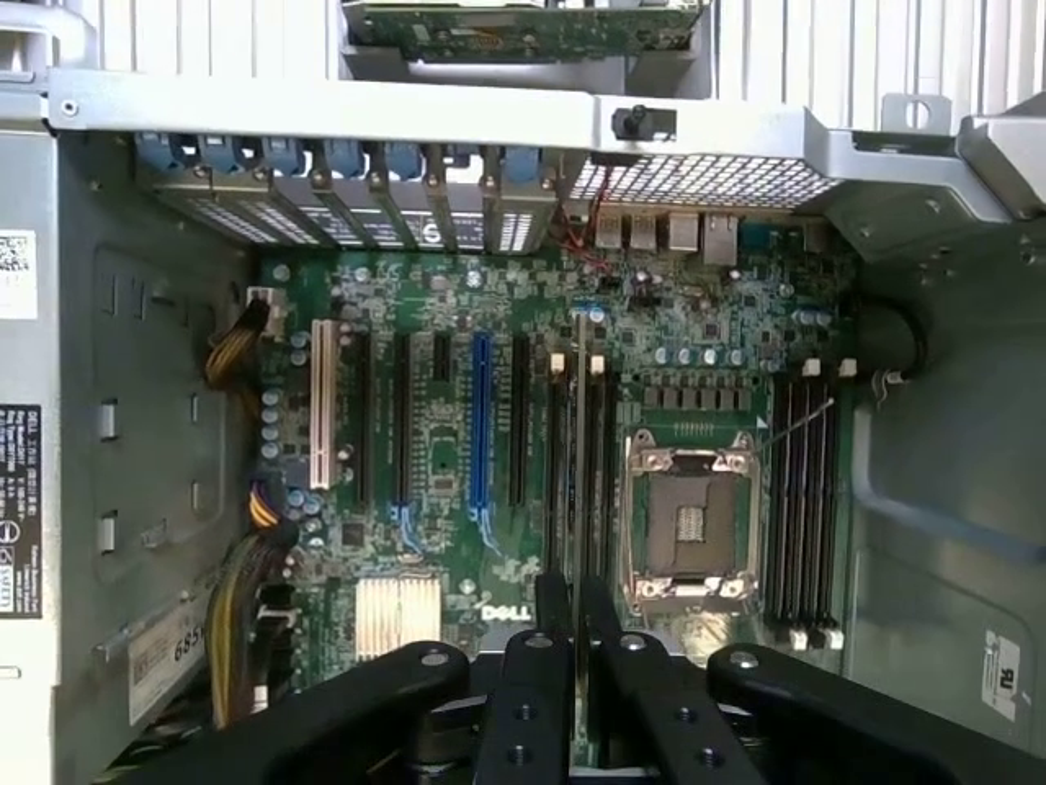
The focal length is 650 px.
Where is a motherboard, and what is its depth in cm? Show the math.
Location: (484, 421)
Endpoints: (259, 471), (847, 434)
Apparent span = √((847 − 259)² + (471 − 434)²) = 589 px
Real span ≈ 31.9 cm
Depth = focal length × real span ÷ apparent span = 650 × 31.9 ÷ 589 = 35.2 cm
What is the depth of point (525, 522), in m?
0.347
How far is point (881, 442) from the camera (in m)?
0.337
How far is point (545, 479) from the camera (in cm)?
34.7
